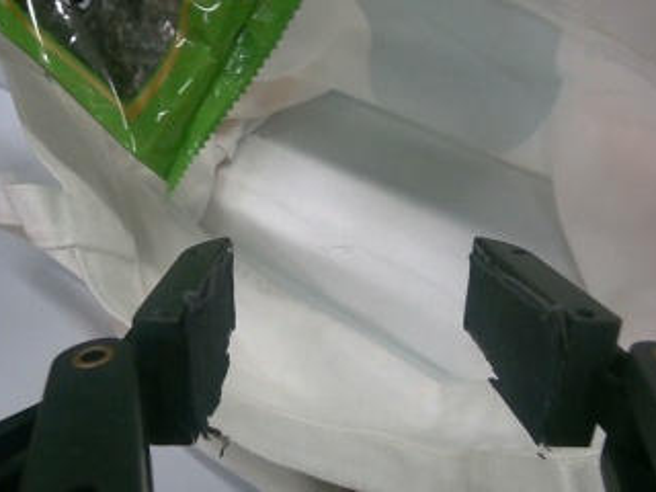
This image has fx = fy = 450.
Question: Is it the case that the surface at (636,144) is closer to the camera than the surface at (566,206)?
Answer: yes

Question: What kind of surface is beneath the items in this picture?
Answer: The pale fabric appears to be lying on a plain, whitish surface.

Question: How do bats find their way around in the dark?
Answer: Many bats use echolocation, making high-pitched sounds and listening for the echoes.

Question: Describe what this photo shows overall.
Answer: A robot gripper with two dark, worn jaws reaches over a pale fabric item that looks like an open cloth bag. A shiny green packet with a clear window showing something dark sits at the top left. The jaws are open and nothing is held between them.

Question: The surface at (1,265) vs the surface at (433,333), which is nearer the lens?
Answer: surface at (433,333)

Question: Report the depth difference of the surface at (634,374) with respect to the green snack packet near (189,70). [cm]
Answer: -6.9

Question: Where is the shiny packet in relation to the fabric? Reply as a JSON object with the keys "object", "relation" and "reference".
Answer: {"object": "shiny green packet", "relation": "on", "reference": "pale fabric"}

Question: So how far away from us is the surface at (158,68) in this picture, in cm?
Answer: 13.6

